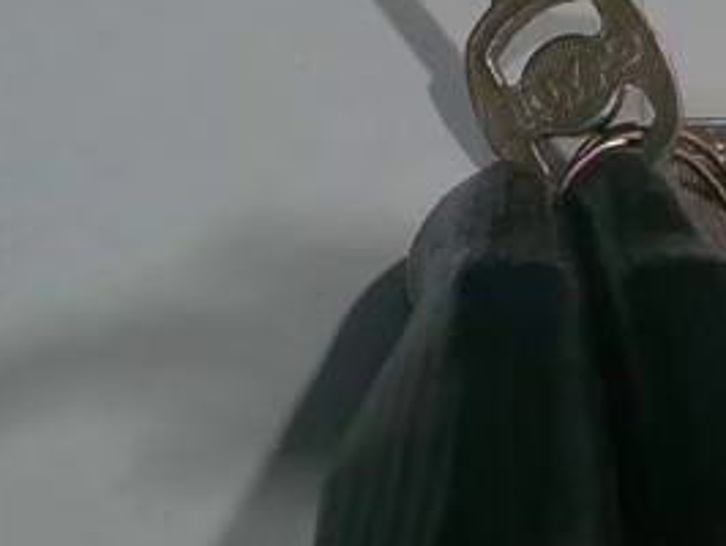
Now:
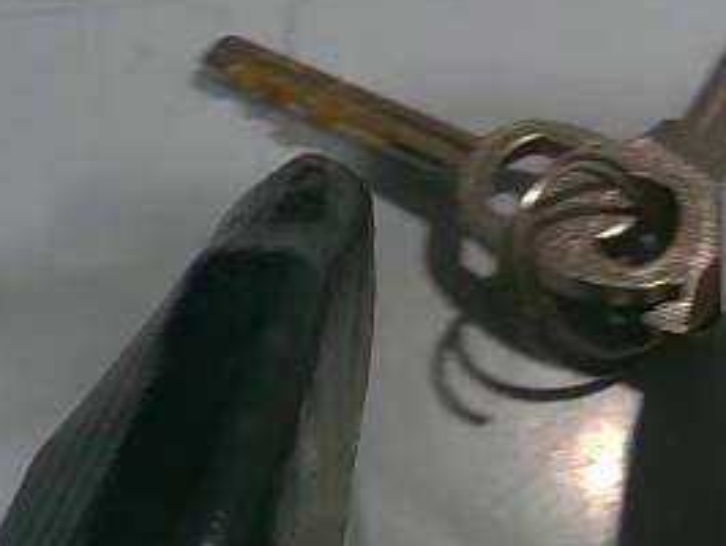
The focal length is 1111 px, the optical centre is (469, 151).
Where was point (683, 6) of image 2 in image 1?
out of view
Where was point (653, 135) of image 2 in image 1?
moved
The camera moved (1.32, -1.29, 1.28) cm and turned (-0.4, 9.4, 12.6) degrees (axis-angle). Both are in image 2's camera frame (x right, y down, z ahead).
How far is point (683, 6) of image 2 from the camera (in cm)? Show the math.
In image 1: out of view, so can't triangulate
Depth ≈ 14.5 cm
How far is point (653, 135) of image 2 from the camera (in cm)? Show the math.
In image 1: it moved, so can't triangulate
Depth ≈ 12.5 cm
